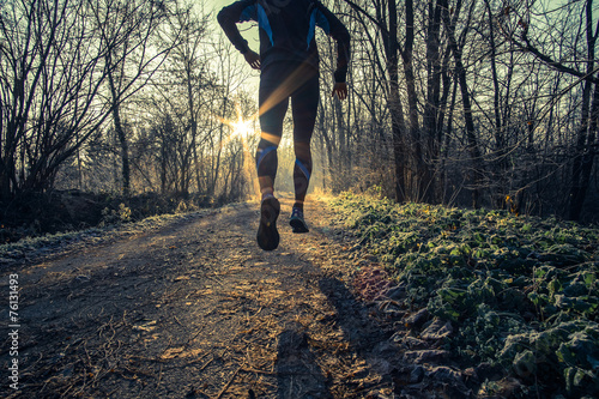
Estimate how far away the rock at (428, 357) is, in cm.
99.5
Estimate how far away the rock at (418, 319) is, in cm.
122.8
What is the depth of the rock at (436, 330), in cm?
110.4
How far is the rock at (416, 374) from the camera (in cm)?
92.6
